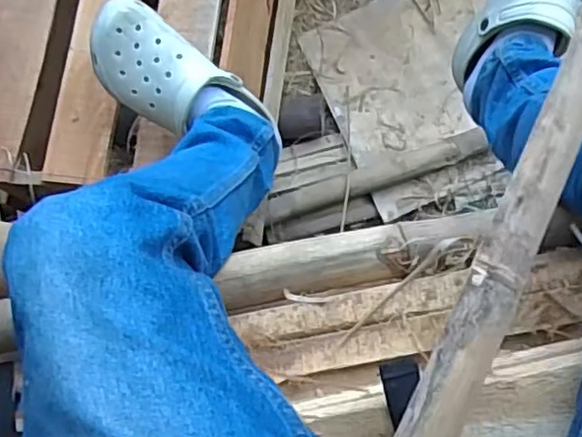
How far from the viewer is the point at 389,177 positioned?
3.694 feet

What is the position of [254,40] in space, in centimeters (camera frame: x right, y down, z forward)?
(-5.6, -28.0, 101.2)

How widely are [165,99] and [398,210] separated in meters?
0.559

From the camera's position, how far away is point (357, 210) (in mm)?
1182

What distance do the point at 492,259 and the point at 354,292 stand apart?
16.1 cm

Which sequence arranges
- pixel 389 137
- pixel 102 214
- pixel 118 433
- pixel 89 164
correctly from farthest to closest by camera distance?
pixel 389 137
pixel 89 164
pixel 102 214
pixel 118 433

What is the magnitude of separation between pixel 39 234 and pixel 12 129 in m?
0.587

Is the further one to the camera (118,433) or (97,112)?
(97,112)

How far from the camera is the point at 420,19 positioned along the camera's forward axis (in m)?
1.222

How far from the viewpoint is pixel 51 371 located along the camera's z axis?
33.5 cm

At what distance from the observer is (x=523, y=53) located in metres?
0.634

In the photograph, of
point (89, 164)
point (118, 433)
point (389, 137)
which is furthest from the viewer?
point (389, 137)

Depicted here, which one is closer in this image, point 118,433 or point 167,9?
point 118,433

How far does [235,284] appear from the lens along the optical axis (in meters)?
0.492

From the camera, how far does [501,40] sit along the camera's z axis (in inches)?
27.09

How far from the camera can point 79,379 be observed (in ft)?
1.085

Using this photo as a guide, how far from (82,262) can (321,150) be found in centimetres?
88.1

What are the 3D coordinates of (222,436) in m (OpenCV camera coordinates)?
(-0.036, 0.115, 0.333)

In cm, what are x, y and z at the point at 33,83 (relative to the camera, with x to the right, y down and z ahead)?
(-36.0, -18.9, 90.6)

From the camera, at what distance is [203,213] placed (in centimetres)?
46.1

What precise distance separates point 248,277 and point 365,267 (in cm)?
9.2

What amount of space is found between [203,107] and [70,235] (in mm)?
389
